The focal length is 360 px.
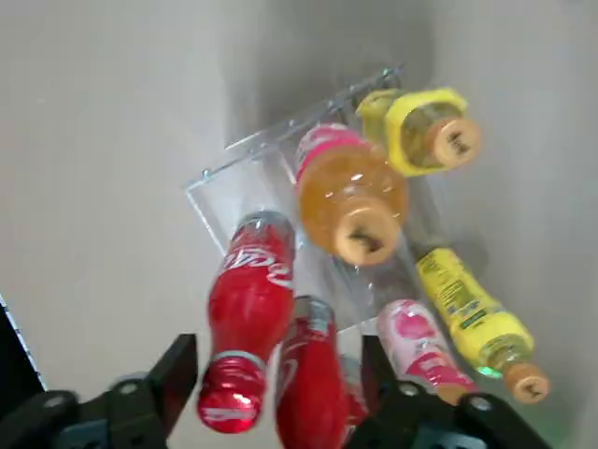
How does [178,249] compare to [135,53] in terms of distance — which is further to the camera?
[178,249]

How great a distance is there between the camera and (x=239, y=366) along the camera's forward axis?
155 millimetres

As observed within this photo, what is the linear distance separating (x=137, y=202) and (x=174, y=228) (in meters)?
0.056

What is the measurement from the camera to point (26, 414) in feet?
0.300

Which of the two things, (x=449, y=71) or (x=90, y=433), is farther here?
(x=449, y=71)

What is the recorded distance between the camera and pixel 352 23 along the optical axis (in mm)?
395

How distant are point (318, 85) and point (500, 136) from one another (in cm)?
23.0

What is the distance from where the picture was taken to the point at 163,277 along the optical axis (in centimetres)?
50.6

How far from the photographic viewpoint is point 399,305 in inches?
16.37

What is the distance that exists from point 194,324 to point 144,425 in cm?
47.7

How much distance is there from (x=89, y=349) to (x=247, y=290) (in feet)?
1.588

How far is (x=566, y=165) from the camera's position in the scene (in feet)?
1.481

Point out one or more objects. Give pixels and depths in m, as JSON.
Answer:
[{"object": "cola", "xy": [250, 318], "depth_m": 0.184}]

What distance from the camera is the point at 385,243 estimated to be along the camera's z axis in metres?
0.165

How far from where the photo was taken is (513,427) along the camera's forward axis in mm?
86

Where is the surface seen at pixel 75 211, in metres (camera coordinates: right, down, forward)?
(-0.295, -0.023, 0.471)

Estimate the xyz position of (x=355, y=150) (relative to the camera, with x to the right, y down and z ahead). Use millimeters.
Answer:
(32, -46, 210)

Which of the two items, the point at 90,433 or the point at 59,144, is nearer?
the point at 90,433
